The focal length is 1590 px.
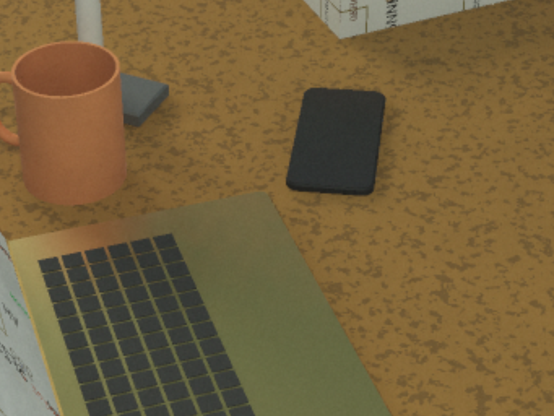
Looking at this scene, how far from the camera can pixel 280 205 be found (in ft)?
4.409

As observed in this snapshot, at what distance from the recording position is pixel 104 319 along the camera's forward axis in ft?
3.960

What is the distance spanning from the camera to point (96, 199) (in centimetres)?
134.8

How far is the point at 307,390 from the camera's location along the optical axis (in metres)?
1.146

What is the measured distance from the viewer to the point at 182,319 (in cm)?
120.7

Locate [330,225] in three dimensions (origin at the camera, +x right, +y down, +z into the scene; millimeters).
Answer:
(44, 14, 1322)

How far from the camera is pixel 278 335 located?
1194 mm

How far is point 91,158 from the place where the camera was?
4.337 feet

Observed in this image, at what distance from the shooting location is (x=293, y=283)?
124.3 centimetres

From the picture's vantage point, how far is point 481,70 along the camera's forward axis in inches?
59.64
